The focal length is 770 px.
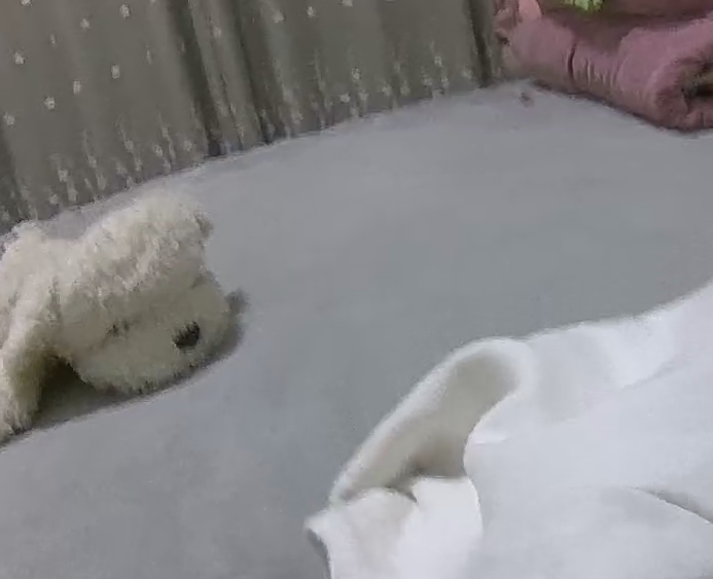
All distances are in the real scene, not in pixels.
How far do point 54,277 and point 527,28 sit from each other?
1071mm

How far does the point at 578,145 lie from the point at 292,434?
1.908 feet

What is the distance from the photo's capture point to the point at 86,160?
234.3cm

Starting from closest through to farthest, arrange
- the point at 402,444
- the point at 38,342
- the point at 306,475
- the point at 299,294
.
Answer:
the point at 402,444, the point at 306,475, the point at 38,342, the point at 299,294

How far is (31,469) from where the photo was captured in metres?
0.439

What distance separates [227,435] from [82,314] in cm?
15.0

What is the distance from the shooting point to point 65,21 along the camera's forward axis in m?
2.210

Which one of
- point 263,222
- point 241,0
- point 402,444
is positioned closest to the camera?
point 402,444

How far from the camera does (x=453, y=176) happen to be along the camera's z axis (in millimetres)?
824

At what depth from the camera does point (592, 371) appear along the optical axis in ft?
0.675

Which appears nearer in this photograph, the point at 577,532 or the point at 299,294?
the point at 577,532

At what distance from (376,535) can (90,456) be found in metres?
0.294

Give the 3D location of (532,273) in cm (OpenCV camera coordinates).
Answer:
(11.6, -1.2, 50.4)

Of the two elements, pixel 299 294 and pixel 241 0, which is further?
pixel 241 0

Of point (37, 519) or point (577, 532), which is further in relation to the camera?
point (37, 519)

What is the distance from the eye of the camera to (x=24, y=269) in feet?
1.921

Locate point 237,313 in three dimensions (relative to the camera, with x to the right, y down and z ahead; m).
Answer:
(-0.092, 0.016, 0.587)

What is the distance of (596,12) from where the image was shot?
95.6 cm

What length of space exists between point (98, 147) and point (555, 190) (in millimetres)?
1973

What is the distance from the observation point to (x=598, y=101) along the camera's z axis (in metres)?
1.064

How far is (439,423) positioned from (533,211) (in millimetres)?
446

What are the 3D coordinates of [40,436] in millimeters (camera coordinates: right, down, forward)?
(-215, 86, 480)

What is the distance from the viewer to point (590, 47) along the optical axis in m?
0.995
